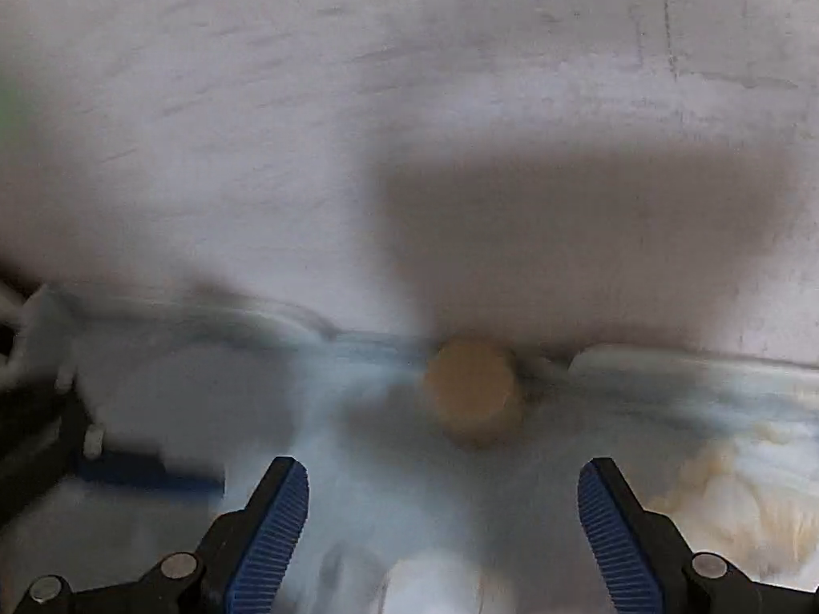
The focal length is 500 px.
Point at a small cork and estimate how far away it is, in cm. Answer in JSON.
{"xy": [474, 392], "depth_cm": 17.2}
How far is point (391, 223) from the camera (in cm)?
12.8
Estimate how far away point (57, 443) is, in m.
0.136
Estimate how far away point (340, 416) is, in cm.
21.2
